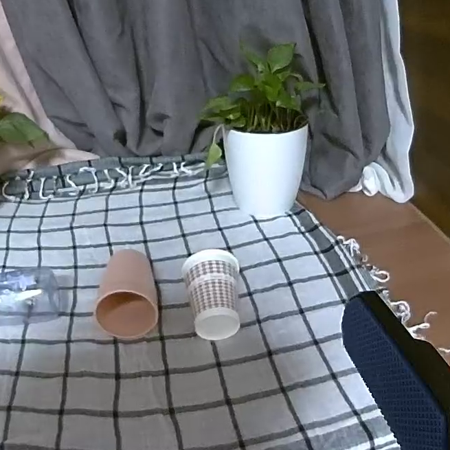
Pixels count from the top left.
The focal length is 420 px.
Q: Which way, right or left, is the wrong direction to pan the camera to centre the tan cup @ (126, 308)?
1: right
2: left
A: 1
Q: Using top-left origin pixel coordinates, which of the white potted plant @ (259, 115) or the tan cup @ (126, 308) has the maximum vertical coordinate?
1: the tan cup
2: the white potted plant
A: 1
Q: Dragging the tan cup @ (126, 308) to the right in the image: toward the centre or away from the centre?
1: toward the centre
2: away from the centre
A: 1
